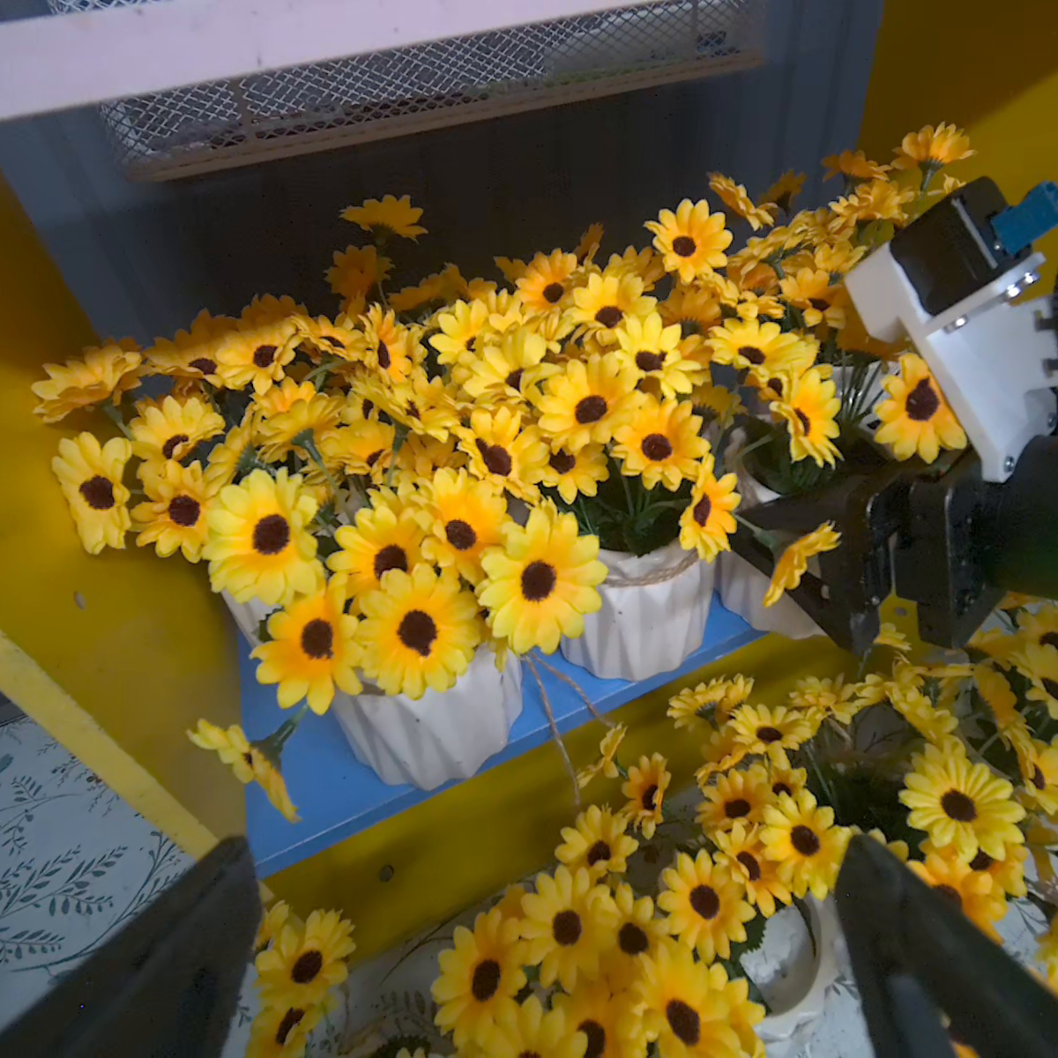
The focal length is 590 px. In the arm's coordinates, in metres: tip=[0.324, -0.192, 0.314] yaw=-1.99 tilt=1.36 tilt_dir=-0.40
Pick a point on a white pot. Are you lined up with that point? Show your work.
White pot: at (741, 597)
Where the gripper would land if it went straight down: below the picture
Offset right in the picture ≈ 0.091 m
Offset up in the picture ≈ 0.176 m
Picture right, in the arm's axes = (cos(yaw), sin(yaw)) = (cos(-1.99), sin(-1.99)) = (-0.407, -0.913)
Picture up, in the arm's axes = (-sin(yaw), cos(yaw)) = (0.913, -0.407)
Move = offset right × picture right + offset up × picture up = 0.091 × (-0.407, -0.913) + 0.176 × (0.913, -0.407) = (0.124, -0.155) m
Goal = tip + move = (0.324, -0.192) + (0.124, -0.155) = (0.448, -0.347) m
Length of the move = √(0.124² + (-0.155)²) = 0.198 m
Lined up (within 0.02 m)? 0.198 ≥ 0.02, so no
